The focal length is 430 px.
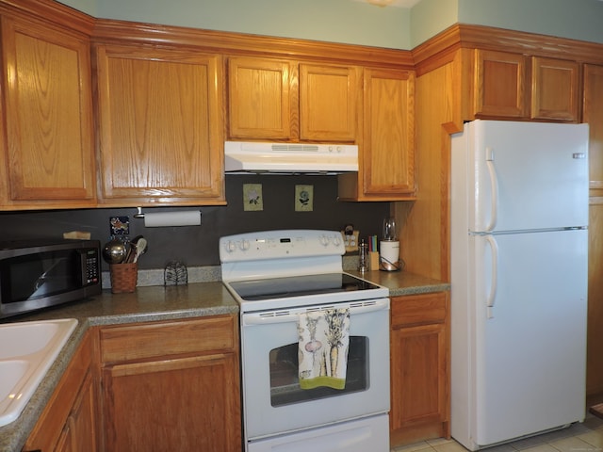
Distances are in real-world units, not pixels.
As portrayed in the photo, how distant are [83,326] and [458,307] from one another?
1811 mm

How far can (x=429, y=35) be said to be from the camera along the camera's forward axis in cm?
237

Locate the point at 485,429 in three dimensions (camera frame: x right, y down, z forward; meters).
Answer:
(0.95, 1.05, 2.20)

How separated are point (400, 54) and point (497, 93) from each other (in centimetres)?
60

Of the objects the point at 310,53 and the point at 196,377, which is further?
the point at 310,53

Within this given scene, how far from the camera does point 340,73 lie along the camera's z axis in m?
2.41

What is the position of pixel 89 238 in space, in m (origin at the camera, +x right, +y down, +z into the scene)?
(-1.16, 0.07, 2.34)

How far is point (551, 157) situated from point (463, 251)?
26.5 inches

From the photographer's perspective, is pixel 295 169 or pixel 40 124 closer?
pixel 40 124

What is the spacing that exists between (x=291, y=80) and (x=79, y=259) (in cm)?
140

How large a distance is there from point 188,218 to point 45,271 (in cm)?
77

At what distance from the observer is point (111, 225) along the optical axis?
2383mm

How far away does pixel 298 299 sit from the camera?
2.02 m

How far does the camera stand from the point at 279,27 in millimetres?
2309

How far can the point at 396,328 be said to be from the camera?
227 centimetres

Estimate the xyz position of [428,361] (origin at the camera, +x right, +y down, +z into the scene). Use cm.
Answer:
(70, 74, 236)

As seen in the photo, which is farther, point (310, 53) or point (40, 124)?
point (310, 53)

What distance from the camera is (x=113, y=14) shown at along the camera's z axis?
6.74 feet

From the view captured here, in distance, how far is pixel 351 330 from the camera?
210 centimetres

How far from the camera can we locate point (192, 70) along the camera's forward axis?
7.13ft

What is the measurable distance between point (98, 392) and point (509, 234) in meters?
2.05
